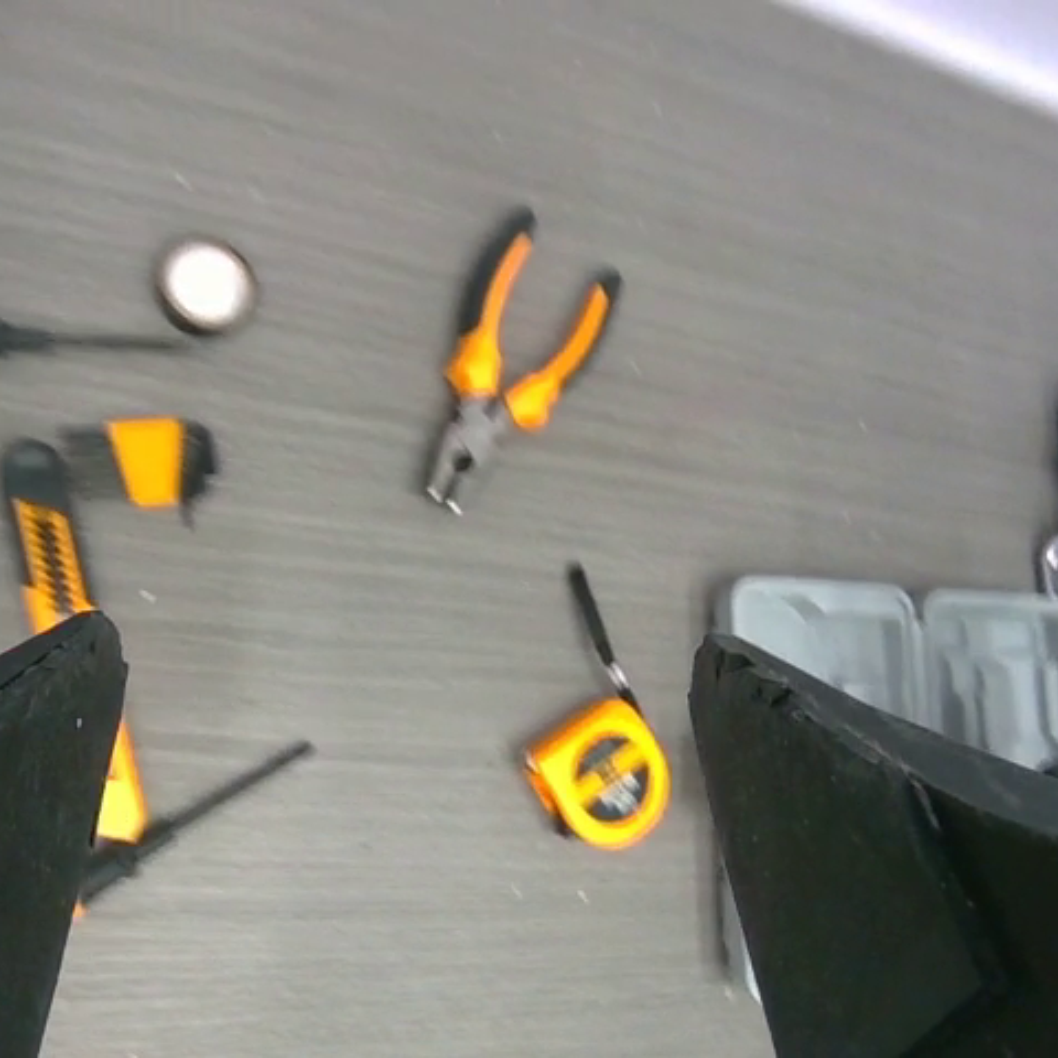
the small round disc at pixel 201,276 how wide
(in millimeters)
Approximately 42 mm.
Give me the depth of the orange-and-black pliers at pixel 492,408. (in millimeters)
Approximately 450 mm.
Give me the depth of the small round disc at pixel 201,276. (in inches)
Approximately 16.2 in.
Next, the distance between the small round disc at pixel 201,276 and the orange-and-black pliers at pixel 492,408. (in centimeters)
Approximately 14.4 cm.
